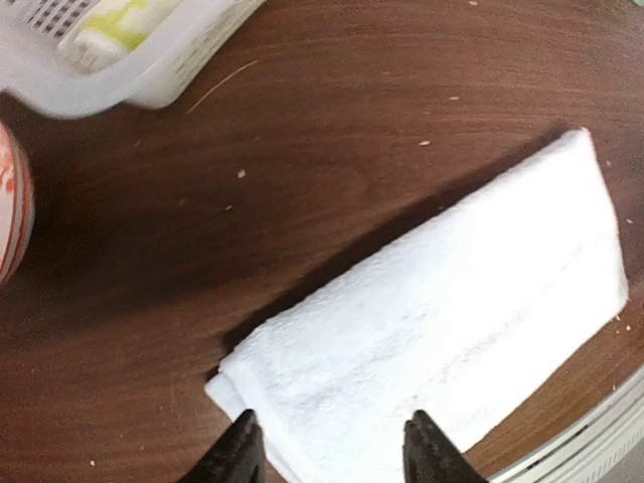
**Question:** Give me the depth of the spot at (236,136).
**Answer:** Maybe 193 mm.

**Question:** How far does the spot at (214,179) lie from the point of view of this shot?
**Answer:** Roughly 191 mm.

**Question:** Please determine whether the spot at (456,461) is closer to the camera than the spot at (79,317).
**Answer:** Yes

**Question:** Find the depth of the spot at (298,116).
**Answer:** 200 mm, roughly.

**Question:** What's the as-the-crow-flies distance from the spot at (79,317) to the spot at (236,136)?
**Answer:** Approximately 155 mm.

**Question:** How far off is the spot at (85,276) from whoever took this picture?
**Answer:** It's about 176 mm away.

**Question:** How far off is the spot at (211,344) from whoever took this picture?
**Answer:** Estimated at 192 mm.

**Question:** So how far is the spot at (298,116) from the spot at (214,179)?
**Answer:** About 65 mm.

